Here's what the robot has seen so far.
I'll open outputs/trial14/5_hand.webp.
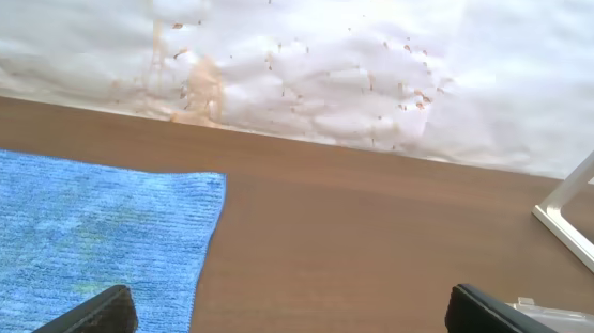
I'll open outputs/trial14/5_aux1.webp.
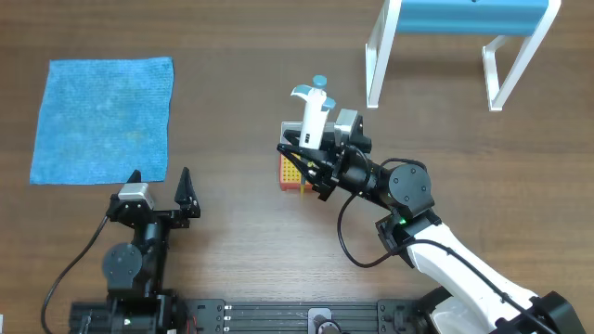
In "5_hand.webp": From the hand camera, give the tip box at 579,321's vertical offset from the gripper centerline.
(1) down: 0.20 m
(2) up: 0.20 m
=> 1
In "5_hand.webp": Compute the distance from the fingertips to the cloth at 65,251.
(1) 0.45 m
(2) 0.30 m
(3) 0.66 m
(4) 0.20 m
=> 2
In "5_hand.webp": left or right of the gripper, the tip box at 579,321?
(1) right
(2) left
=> 1
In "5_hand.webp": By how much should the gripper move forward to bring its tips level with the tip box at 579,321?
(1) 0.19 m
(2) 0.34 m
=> 1
